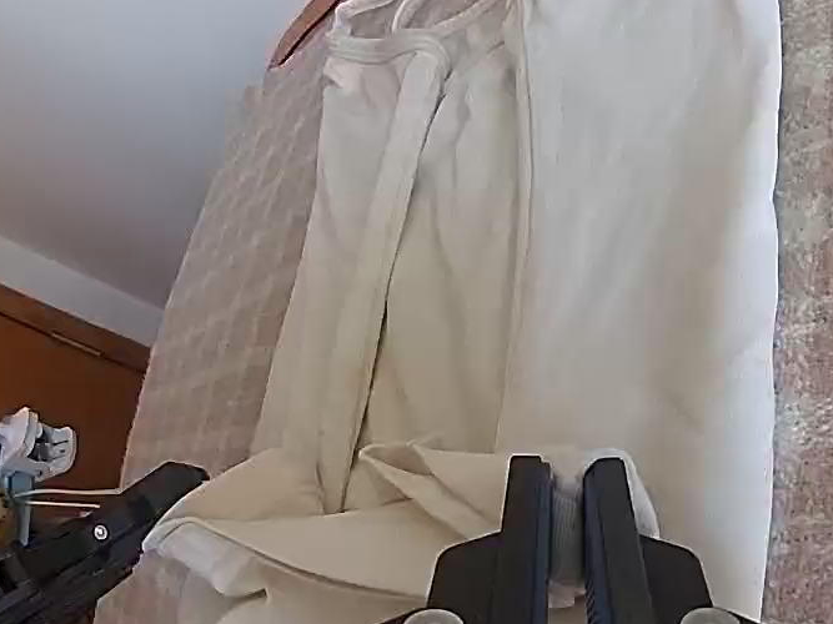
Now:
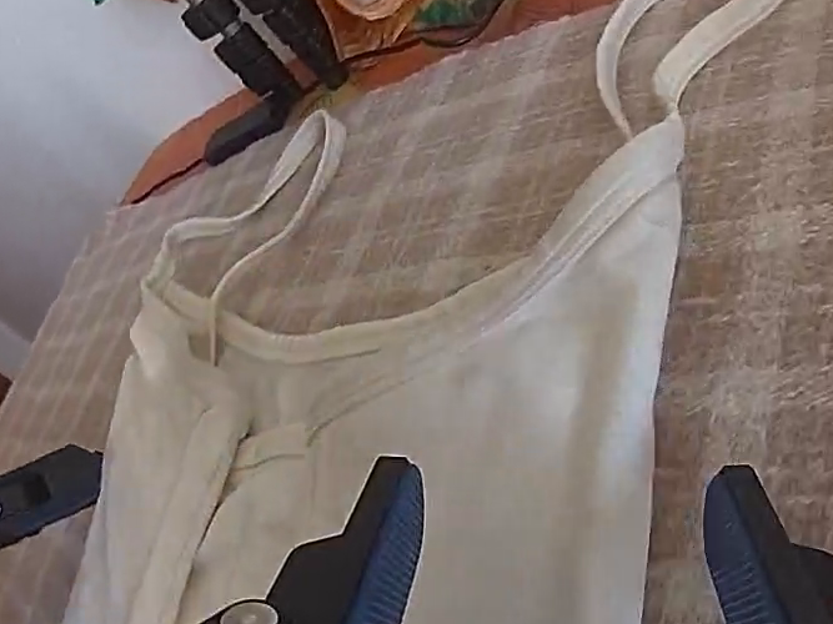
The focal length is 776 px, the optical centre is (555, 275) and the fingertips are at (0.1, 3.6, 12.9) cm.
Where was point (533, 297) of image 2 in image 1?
out of view
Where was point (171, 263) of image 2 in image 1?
[348, 27]
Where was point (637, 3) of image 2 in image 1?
out of view
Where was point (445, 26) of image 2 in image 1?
out of view
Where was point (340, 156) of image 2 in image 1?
out of view
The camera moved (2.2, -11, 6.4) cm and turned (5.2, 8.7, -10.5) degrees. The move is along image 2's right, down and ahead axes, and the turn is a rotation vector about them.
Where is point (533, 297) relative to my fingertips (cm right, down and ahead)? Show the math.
Match in image 1: out of view, so can't triangulate
Estimated depth ≈ 16.0 cm
Right of the camera = (x - centre x) × depth / focal length = (533 - 555) × 16.0 / 776 = -0.5 cm
Down from the camera = (y - centre y) × depth / focal length = (297 - 275) × 16.0 / 776 = 0.5 cm
From the fingertips = (right, down, depth) - fingertips = (-0.5, 0.5, 16.0) - (0.1, 3.6, 12.9) = (-0.6, -3.1, 3.1) cm
Would closing now pinch that exact spot? no
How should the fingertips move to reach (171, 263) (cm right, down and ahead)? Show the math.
Match in image 1: (348, 27)
Lens distortion: too large to triangulate
Estimated depth ≈ 29.7 cm
Right of the camera ≈ -16.1 cm
Down from the camera ≈ -0.5 cm
From the fingertips = (right, down, depth) - fingertips = (-16.1, -0.5, 29.7) - (0.1, 3.6, 12.9) = (-16.2, -4.1, 16.8) cm
Would closing now pinch that exact spot? no
